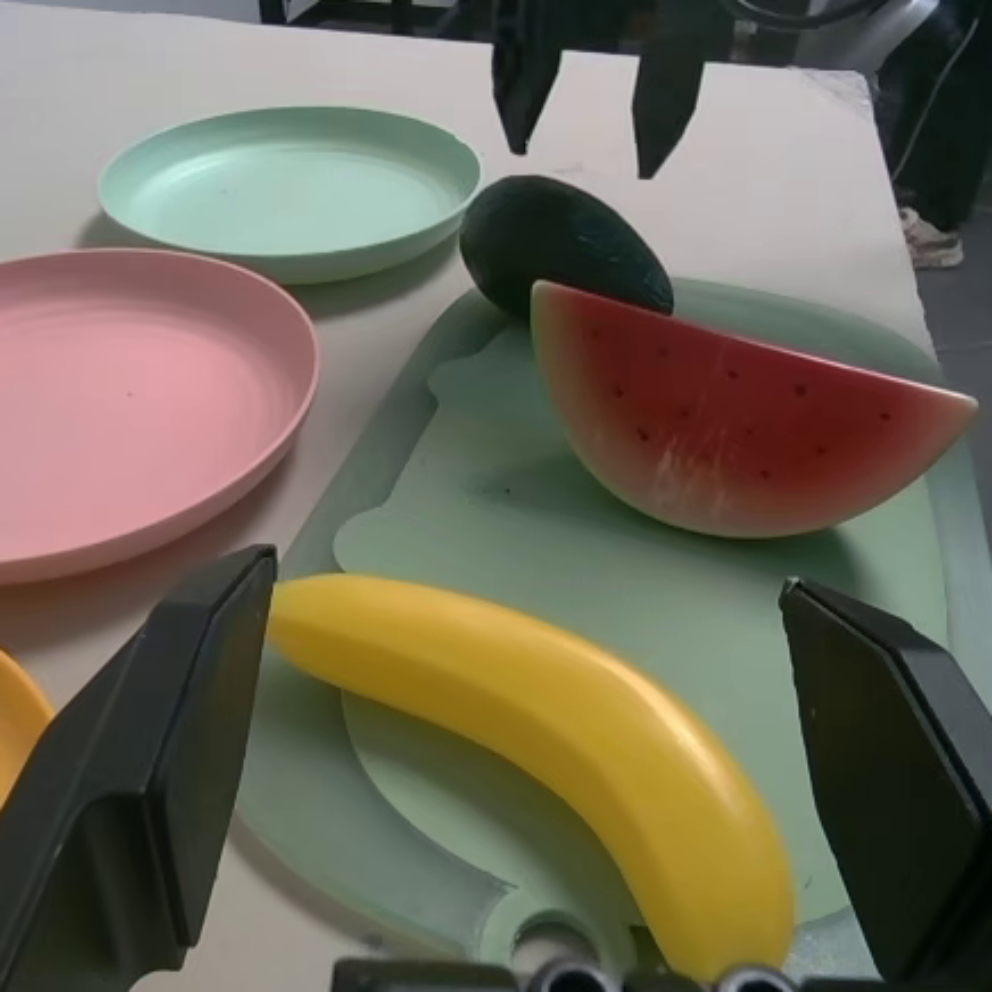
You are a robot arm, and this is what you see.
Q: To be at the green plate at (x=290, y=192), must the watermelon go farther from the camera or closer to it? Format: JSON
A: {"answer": "farther"}
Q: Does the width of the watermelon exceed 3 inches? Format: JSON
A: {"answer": false}
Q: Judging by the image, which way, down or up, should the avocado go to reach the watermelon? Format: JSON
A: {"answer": "down"}
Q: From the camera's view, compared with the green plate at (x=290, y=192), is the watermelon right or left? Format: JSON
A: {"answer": "right"}
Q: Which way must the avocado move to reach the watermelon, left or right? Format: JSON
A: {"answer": "right"}
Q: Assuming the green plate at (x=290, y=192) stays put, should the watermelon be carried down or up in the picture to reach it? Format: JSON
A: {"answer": "up"}
